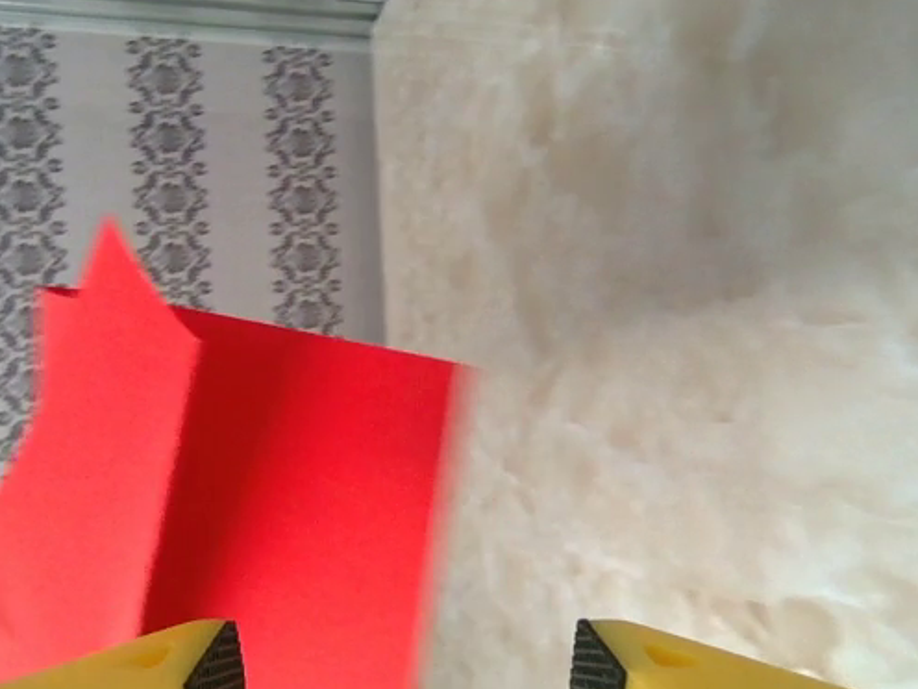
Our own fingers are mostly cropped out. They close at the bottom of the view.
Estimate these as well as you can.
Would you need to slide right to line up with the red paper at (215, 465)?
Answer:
No
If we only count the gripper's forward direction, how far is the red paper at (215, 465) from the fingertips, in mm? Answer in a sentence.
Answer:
Ignoring sideways offset, the red paper at (215, 465) is ahead of the fingertips along the approach axis by 38 millimeters.
